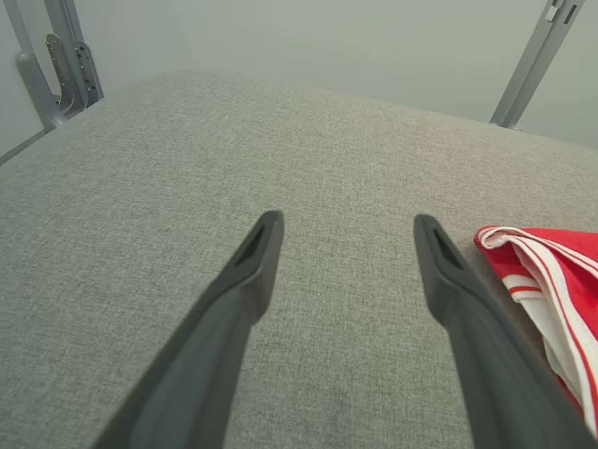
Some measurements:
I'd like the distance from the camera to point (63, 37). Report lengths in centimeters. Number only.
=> 71.3
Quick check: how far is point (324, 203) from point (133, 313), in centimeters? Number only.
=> 13.7
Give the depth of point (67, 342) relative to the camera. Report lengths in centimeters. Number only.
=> 17.4
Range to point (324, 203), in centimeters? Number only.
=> 24.4
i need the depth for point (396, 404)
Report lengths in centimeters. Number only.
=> 15.9
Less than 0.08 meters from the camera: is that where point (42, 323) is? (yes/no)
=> no
